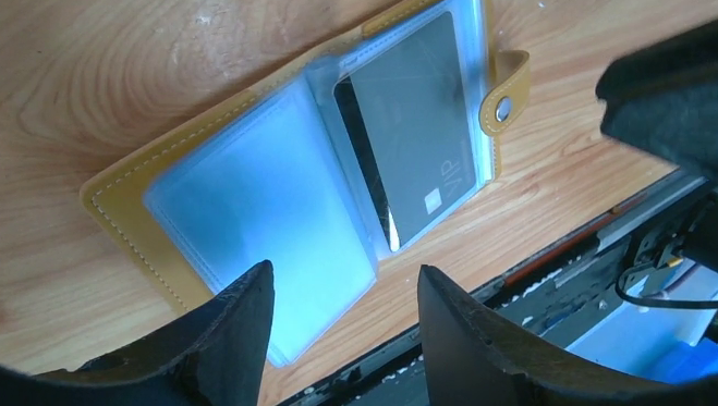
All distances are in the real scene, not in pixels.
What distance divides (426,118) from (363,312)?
0.10 metres

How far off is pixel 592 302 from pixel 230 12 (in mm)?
390

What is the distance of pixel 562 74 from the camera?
24.0 centimetres

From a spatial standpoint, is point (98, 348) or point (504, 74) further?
point (504, 74)

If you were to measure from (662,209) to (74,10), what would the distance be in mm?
440

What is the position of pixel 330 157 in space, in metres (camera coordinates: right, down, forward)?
(-0.010, -0.016, 0.162)

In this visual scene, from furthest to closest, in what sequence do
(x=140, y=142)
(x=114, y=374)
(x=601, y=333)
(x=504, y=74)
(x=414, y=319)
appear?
(x=601, y=333)
(x=414, y=319)
(x=504, y=74)
(x=140, y=142)
(x=114, y=374)

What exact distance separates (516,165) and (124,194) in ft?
0.64

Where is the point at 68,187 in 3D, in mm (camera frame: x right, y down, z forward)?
(-82, -4, 131)

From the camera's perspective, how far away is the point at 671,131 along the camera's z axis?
0.410ft

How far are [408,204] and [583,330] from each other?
0.32 metres

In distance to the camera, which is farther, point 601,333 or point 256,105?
point 601,333

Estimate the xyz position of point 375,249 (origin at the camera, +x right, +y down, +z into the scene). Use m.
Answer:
(0.007, 0.020, 0.200)

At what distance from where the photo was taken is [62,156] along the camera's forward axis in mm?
126

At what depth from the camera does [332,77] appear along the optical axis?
15.1 centimetres

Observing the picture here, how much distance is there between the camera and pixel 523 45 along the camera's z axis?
0.698ft

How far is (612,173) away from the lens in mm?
323

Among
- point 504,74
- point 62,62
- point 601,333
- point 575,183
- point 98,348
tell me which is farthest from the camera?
point 601,333

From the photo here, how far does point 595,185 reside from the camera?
0.32 m

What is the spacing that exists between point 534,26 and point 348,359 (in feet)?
0.61

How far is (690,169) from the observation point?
130 millimetres

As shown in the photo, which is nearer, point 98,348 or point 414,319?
point 98,348

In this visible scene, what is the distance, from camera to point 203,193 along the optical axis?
13.5cm
